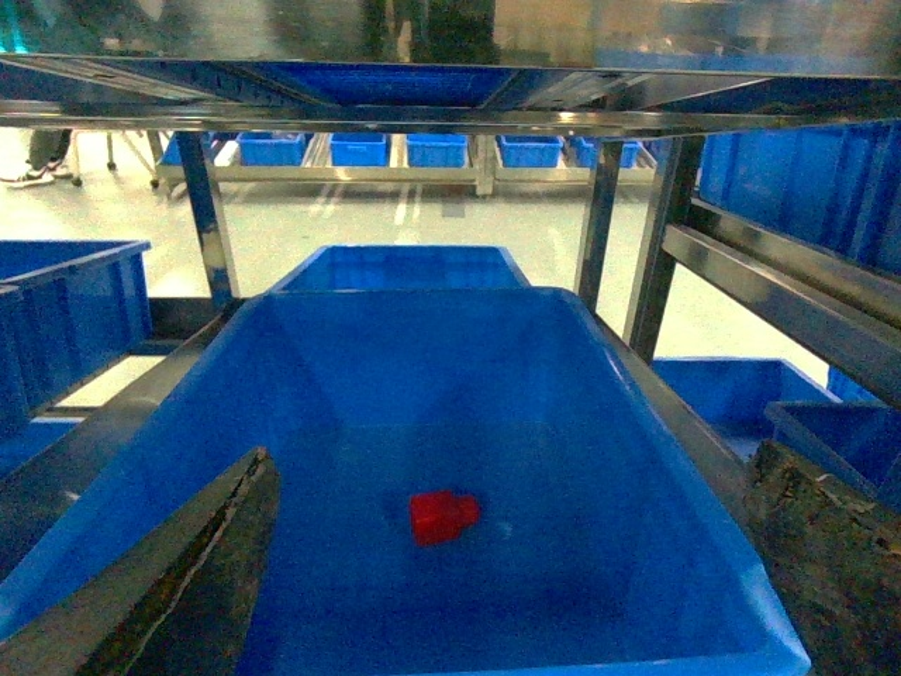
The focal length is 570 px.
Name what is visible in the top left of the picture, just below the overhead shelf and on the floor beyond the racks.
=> A person's feet in shoes
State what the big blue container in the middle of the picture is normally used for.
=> Storing or carrying items
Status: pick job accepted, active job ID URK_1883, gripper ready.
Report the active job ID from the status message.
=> URK_1883
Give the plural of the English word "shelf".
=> Shelves
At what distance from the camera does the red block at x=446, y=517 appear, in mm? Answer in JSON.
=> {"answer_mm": 487}
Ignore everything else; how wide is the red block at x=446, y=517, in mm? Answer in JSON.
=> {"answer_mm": 44}
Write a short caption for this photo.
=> Small red object in a blue bin
